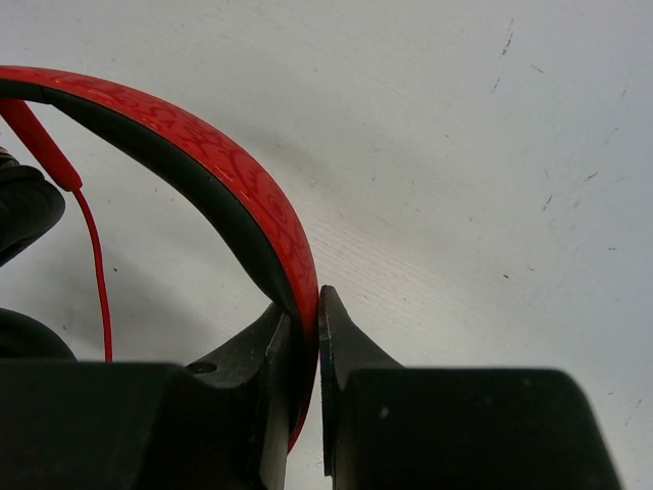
distance between the surface at (454,347) and the surface at (309,279) (cm) = 22
the surface at (309,279) depth (cm) = 12
distance camera to the surface at (385,97) (cm) = 32
depth of the surface at (454,347) (cm) = 30
range the surface at (350,75) to the surface at (385,97) (cm) = 3
the surface at (622,260) depth from viewpoint (cm) = 32
est. distance the surface at (626,118) to the surface at (622,260) (cm) = 12
the surface at (626,118) camera range (cm) = 33
